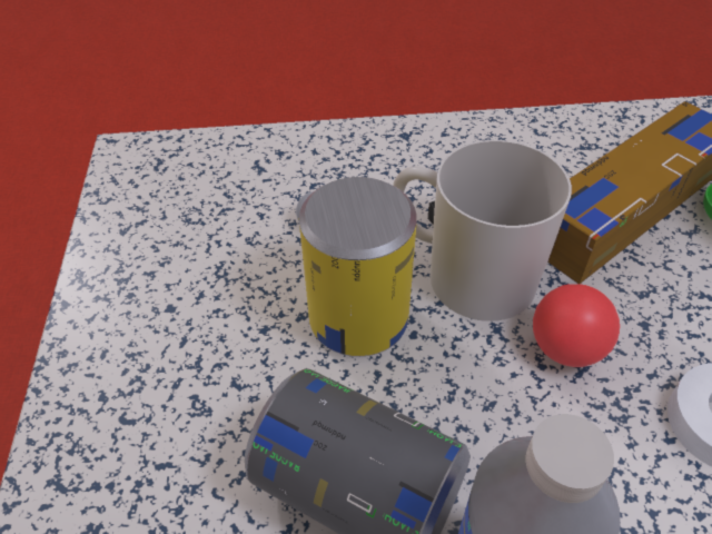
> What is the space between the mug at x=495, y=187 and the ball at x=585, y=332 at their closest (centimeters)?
1.3 centimeters
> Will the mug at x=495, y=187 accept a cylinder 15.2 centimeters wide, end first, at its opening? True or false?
False
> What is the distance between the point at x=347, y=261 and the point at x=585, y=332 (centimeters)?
16.2 centimeters
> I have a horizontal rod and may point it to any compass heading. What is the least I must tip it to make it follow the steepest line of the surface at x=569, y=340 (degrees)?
64°
